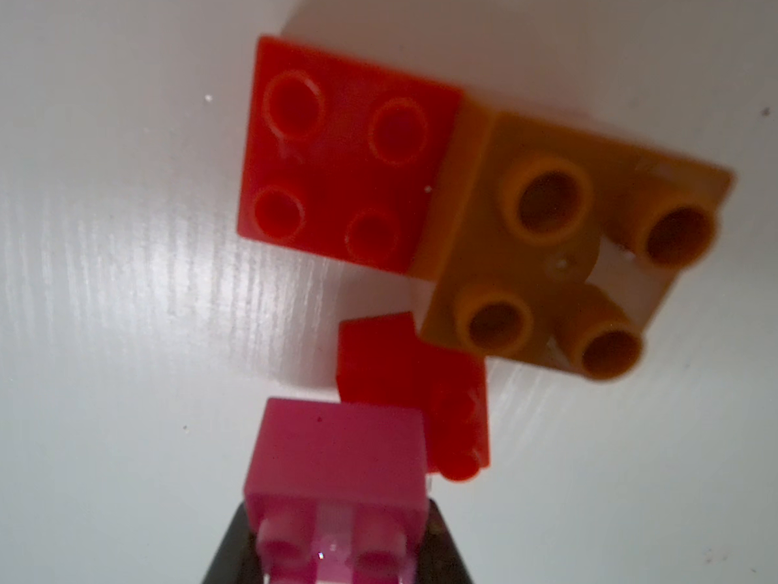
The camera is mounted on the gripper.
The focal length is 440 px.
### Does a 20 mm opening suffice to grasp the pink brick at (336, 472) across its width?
Nope.

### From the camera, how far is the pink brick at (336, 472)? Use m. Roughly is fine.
0.08 m.

